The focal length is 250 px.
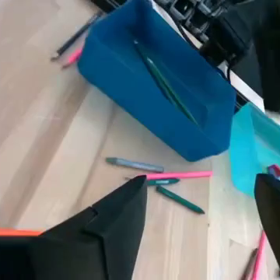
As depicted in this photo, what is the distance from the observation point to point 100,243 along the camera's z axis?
0.06 metres

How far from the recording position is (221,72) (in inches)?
20.36

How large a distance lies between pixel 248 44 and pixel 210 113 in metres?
0.15

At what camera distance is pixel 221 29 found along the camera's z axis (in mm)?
458

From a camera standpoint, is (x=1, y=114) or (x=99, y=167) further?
(x=99, y=167)

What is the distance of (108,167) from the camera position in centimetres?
31.9

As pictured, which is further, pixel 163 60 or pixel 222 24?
pixel 163 60

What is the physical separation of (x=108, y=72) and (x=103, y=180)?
0.14 meters

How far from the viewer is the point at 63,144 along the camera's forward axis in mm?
301

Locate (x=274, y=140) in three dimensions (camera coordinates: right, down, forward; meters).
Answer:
(0.337, 0.001, 0.590)

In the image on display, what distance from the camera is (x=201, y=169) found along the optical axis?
1.369 ft

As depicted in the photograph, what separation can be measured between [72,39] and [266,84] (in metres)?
0.29

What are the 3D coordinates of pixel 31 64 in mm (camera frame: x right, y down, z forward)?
(-131, -93, 330)

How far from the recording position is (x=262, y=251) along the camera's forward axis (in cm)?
40.3

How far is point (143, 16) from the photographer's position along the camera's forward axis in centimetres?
45.3

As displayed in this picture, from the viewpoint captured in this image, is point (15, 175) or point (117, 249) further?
point (15, 175)

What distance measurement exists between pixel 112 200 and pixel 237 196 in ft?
1.35
